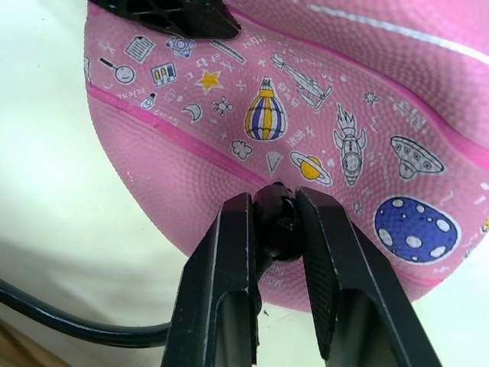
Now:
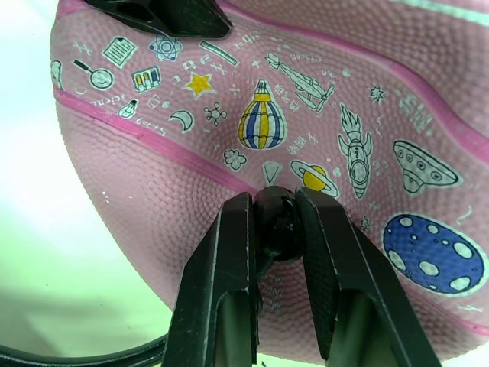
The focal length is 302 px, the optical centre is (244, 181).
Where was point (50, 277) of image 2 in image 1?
[76, 242]
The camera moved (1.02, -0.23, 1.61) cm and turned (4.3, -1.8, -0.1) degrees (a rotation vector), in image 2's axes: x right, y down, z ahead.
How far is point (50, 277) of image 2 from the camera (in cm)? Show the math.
Same point in image 1: (76, 242)
Lens distortion: small
Corrected for the turn = (76, 242) rotated by (-4.3, 1.8, 0.1) degrees = (85, 264)
Parallax in x = 85 - 50 = 35 px
Pixels from centre = 85 - 244 = -159 px
Depth = (focal length * move right - pixels from centre * move ahead) / parallax = (302 * 1.02 - (-159) * 1.61) / 35 = (308.04 - (-255.99)) / 35 = 564.03 / 35 = 16.1 cm
